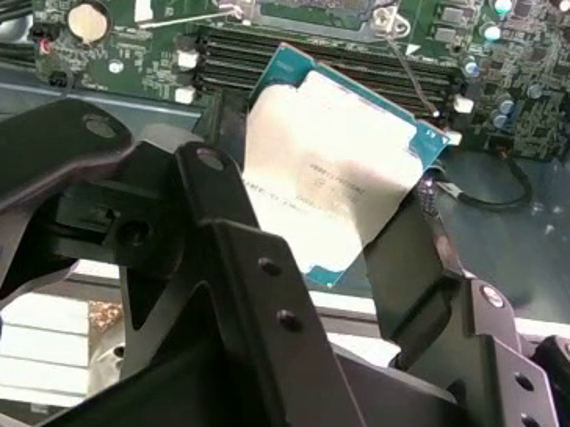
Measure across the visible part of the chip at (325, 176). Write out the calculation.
Actual size ≈ 4.1 cm
Edges: (246, 130), (392, 215)
Apparent size = √((392 - 246)² + (215 - 130)²) = 169 px
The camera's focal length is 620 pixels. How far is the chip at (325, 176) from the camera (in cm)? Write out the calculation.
Depth = focal length · actual size / apparent size = 620 · 4.1 / 169 = 15.0 cm
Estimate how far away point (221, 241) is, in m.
0.088
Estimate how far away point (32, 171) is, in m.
0.089
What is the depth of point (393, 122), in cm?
14.3
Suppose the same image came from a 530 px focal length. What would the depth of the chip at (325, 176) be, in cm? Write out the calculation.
Depth = focal length · actual size / apparent size = 530 · 4.1 / 169 = 12.9 cm
